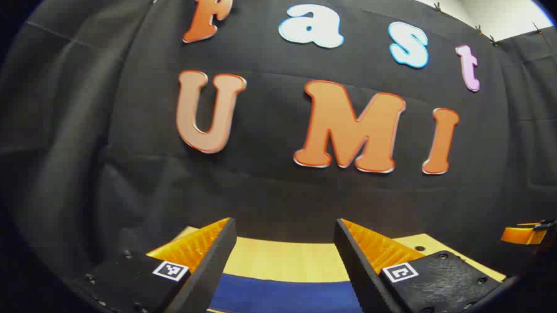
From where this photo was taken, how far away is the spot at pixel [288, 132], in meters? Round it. The depth is 0.57m.
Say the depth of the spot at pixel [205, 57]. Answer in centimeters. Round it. Somewhere near 53cm.
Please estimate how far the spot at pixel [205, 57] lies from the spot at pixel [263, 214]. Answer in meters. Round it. 0.61m
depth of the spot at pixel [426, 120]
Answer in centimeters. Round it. The camera is 52cm from the spot at pixel [426, 120].
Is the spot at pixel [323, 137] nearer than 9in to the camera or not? No
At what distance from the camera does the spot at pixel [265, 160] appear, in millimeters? I'd say 596mm.
